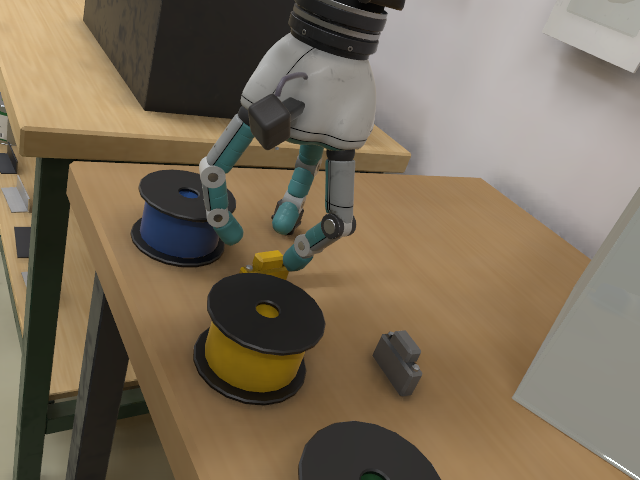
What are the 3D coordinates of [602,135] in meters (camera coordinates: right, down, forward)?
(0.378, -0.140, 0.776)

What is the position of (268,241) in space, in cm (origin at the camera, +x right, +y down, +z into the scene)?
(-4.8, 0.1, 54.4)

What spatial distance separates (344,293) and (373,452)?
8.49 inches

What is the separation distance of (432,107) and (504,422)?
704 millimetres

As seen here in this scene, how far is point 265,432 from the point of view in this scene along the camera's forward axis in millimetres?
355

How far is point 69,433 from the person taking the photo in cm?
121.4

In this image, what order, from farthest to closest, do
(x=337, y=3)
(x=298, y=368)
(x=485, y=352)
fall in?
(x=485, y=352), (x=298, y=368), (x=337, y=3)

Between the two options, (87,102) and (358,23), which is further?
(87,102)

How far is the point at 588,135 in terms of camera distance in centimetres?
79.2

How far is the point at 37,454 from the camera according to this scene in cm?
103.2

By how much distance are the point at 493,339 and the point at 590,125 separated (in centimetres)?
42.0

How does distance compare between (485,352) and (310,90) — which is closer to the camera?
(310,90)

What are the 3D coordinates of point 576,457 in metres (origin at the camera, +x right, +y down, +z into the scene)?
(0.187, 0.159, 0.423)

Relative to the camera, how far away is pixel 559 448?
1.397 feet

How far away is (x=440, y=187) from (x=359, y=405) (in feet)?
1.54

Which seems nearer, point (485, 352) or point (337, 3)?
point (337, 3)

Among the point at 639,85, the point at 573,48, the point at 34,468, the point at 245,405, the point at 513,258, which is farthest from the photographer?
the point at 34,468

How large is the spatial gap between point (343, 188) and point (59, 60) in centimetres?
68.2

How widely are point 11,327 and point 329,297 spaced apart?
1192mm

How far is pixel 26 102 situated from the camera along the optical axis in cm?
72.3

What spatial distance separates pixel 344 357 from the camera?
437mm

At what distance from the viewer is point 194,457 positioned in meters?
0.33

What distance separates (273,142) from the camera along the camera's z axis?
321 millimetres
